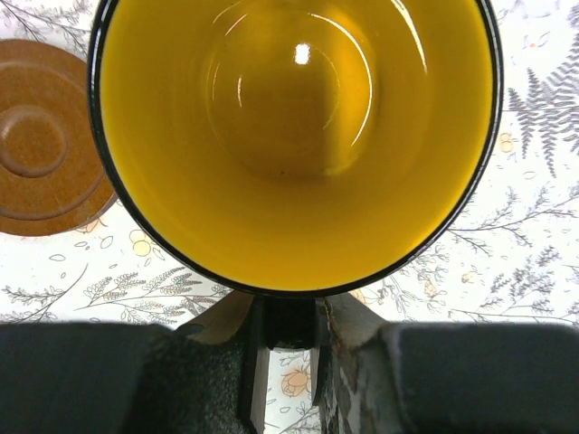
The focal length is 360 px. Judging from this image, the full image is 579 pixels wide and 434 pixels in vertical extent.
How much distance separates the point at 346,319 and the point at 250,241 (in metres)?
0.033

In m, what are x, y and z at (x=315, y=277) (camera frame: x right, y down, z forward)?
(0.006, 0.014, 0.088)

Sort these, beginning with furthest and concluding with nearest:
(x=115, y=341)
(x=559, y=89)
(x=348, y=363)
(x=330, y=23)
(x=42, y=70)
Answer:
(x=559, y=89) → (x=42, y=70) → (x=330, y=23) → (x=348, y=363) → (x=115, y=341)

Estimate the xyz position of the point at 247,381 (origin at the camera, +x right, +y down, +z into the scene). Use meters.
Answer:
(-0.012, 0.042, 0.092)

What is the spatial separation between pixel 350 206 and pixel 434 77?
4.4 cm

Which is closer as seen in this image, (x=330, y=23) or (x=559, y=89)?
(x=330, y=23)

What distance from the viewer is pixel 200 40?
115 millimetres

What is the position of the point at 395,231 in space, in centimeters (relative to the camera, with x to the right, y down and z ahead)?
(2.6, 0.3, 9.0)

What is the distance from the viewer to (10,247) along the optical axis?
0.211m

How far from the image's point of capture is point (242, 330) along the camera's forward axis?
0.270 ft

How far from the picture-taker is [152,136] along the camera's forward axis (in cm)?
9.2

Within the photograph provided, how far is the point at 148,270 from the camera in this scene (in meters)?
0.222

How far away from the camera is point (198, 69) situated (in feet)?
0.401

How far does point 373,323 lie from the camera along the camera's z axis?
7.9 cm

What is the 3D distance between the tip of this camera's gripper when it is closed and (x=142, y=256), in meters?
0.117

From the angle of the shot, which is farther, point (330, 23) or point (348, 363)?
point (330, 23)

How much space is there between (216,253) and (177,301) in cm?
15.4

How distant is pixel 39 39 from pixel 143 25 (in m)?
0.176

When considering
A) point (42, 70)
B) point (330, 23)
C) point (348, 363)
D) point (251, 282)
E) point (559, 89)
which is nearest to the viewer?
point (348, 363)

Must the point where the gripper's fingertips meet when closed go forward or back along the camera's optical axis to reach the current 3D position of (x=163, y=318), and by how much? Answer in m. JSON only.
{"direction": "forward", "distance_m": 0.076}

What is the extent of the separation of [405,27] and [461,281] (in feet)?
0.635

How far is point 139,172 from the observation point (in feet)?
0.272

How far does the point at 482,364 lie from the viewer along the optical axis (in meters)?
0.031

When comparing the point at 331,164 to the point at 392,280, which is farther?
the point at 392,280

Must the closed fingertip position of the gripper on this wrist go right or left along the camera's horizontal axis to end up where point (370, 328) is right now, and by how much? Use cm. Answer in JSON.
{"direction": "right", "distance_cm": 1.7}

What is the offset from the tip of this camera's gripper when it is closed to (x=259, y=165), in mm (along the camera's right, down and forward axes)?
(-13, -42, 1)

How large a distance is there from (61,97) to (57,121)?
14 millimetres
